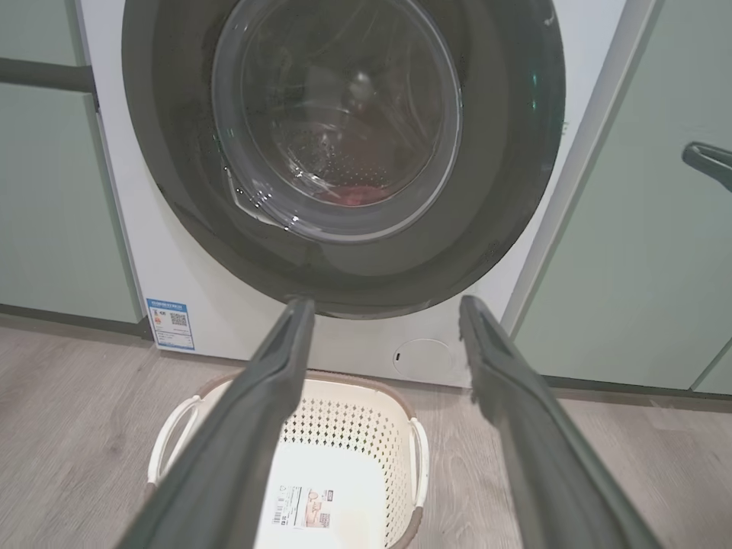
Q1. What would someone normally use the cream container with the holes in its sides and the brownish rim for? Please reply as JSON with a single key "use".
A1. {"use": "holding and carrying laundry or other household items"}

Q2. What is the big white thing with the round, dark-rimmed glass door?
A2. It is a front-loading washing machine.

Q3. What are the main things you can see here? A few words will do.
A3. Washing machine, basket, cabinets, wood-look floor, gripper fingers

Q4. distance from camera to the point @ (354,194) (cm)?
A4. 54.2 centimeters

